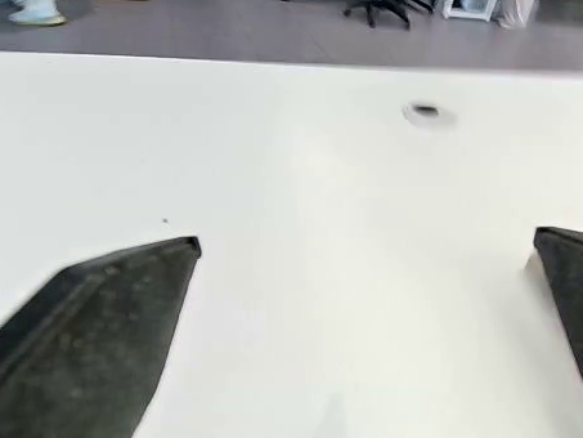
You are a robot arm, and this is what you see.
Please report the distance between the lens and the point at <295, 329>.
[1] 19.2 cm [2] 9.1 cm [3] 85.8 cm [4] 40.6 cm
[1]
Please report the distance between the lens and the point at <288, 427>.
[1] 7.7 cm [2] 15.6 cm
[2]
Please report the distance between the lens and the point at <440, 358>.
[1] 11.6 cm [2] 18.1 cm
[2]
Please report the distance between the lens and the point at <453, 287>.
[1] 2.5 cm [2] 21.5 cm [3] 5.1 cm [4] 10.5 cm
[2]
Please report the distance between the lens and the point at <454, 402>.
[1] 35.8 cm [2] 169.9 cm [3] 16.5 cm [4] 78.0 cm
[3]
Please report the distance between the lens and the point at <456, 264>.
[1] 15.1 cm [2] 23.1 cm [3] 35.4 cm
[2]
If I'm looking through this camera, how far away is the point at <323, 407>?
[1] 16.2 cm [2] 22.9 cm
[1]
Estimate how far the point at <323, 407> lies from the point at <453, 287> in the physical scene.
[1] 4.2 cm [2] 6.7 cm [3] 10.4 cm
[3]
